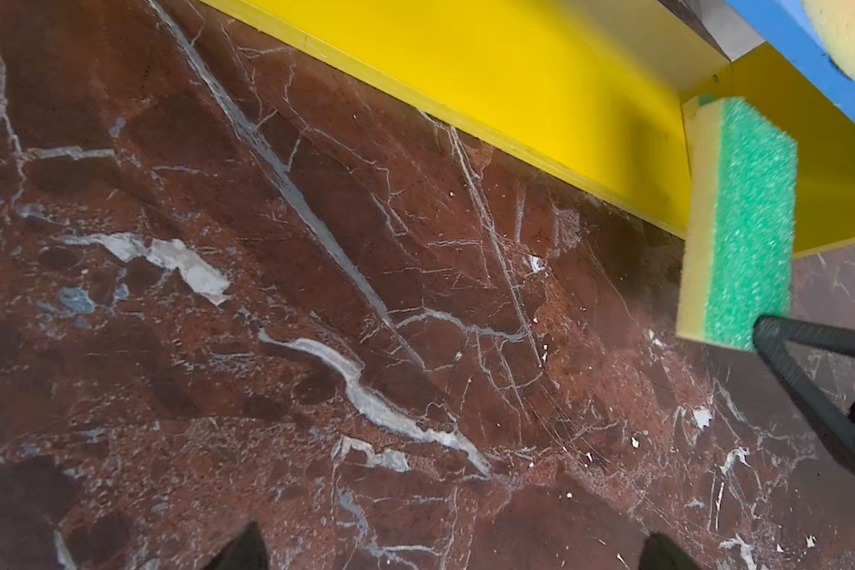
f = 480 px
how long the outermost sponge seen at 743,155 in real life
1. 124 mm
2. 226 mm
3. 412 mm
-> 1.
